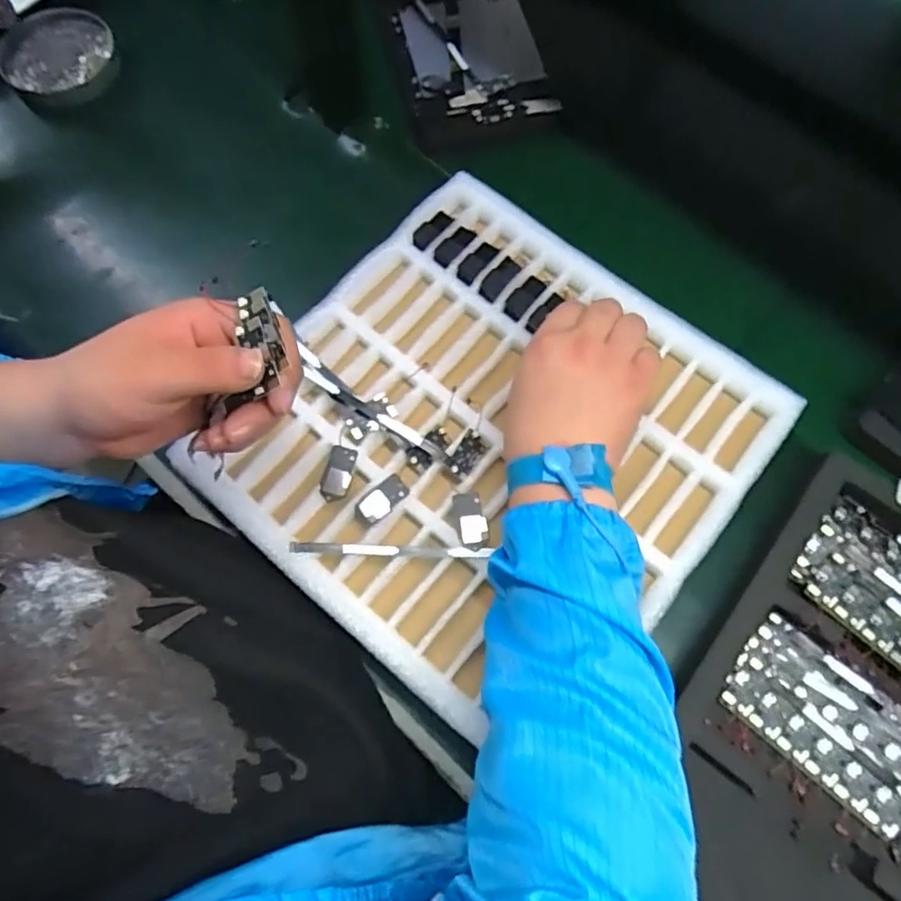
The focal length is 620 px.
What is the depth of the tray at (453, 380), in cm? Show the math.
Edge pixels: (642, 293), (334, 620)
Real size ≈ 33.8 cm
Apparent size = √((642 - 334)² + (620 - 293)²) = 449 px
Distance = focal length × real size / apparent size = 620 × 33.8 / 449 = 46.7 cm
